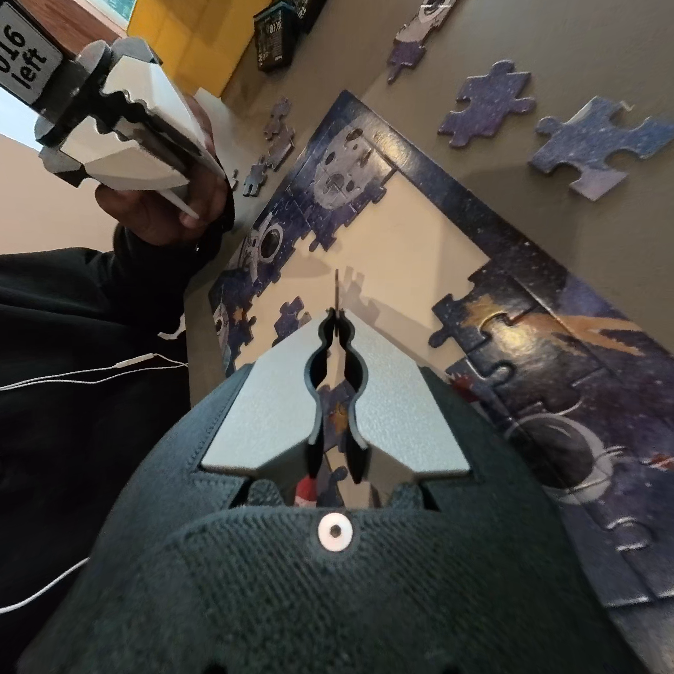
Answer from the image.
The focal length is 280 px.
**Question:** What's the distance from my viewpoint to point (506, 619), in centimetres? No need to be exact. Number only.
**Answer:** 4

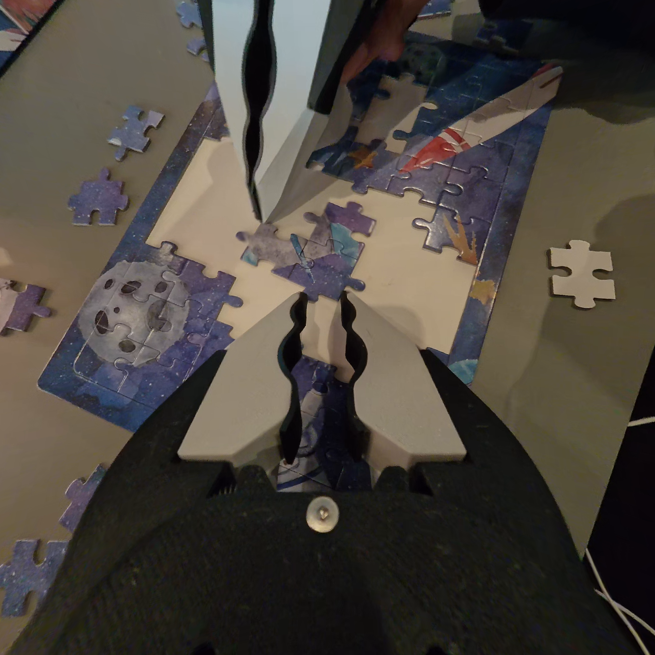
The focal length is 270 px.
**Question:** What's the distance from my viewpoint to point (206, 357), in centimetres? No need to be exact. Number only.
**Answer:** 15

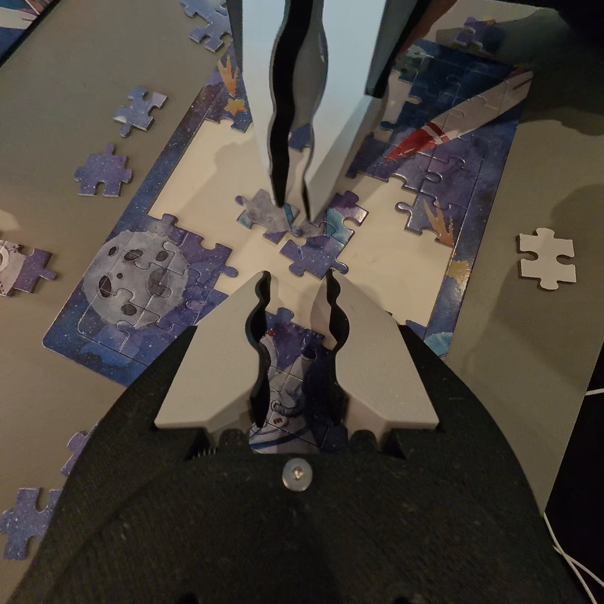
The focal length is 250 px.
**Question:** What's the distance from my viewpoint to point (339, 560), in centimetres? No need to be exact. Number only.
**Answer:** 4

